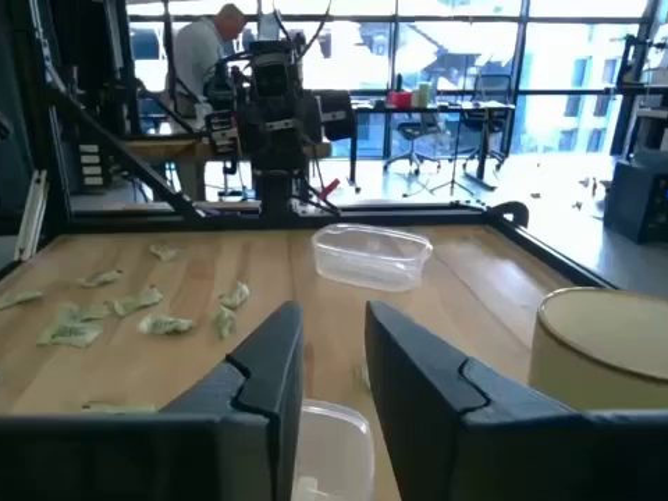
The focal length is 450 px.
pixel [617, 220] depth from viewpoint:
3452 millimeters.
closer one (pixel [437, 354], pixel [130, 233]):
Pixel [437, 354].
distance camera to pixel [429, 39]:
4328 millimeters.
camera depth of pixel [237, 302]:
514 millimeters.
